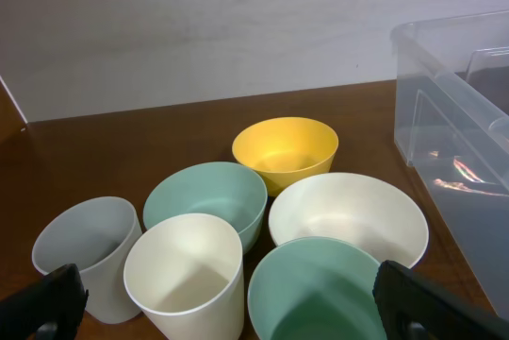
Swinging the camera left or right would put the container seen at (465, 55) closer to the centre of view. Which is it?

Right.

Before grasping, the arm should get the white bowl seen at (339, 206) into the image centre. Should the camera yaw right or left?

Right.

